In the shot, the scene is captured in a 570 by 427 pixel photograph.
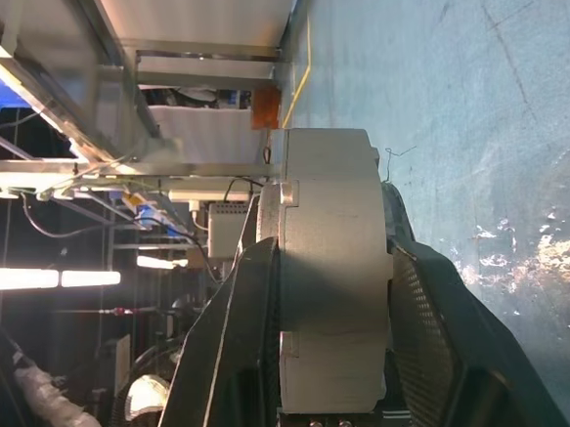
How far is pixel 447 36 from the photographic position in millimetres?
242

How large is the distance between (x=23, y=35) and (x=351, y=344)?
2.121 ft

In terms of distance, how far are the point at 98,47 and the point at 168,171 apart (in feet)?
1.029

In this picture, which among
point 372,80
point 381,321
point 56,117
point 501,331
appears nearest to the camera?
point 501,331

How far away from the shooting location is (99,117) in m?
0.838

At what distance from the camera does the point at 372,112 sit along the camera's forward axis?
37.6 centimetres

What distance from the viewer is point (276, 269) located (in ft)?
0.268

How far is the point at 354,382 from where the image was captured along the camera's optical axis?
0.305 ft

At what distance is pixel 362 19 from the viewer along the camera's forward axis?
0.405 m

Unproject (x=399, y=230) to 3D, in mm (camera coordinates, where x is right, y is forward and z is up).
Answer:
(28, 94, -4)

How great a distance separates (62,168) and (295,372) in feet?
3.229

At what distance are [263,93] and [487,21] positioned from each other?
2.904 ft

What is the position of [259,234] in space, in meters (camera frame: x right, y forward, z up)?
(-0.006, 0.099, -0.006)

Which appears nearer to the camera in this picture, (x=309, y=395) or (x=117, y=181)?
(x=309, y=395)

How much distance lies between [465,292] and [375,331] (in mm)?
25

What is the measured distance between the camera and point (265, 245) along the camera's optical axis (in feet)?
0.285

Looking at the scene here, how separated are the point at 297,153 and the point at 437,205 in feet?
0.590

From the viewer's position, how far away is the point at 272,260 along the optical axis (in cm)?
8.0

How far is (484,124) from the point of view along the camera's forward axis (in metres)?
0.207

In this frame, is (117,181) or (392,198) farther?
(117,181)

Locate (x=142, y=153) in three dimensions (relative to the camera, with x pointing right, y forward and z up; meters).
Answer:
(-0.355, 0.962, 0.148)

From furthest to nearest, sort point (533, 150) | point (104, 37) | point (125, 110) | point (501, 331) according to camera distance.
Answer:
point (125, 110) → point (104, 37) → point (533, 150) → point (501, 331)

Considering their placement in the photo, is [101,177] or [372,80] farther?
[101,177]
